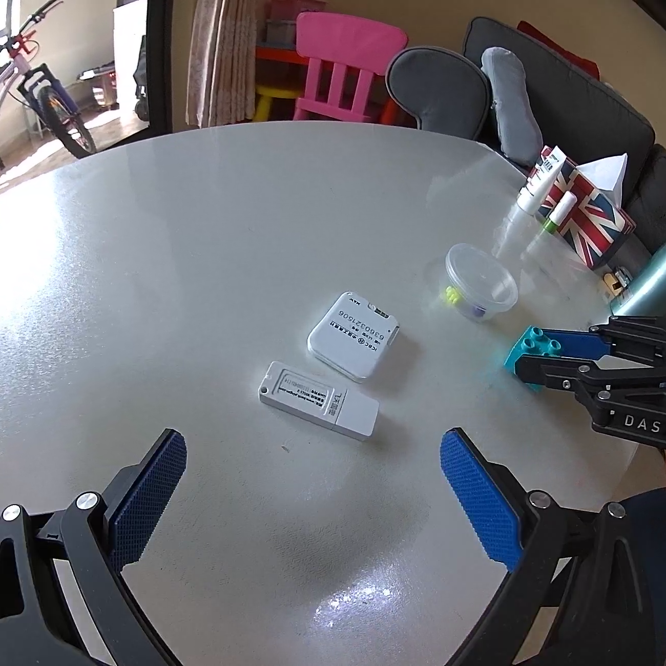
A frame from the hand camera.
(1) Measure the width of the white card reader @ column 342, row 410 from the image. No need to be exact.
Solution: 21 mm
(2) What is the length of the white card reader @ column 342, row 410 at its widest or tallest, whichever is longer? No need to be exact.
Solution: 57 mm
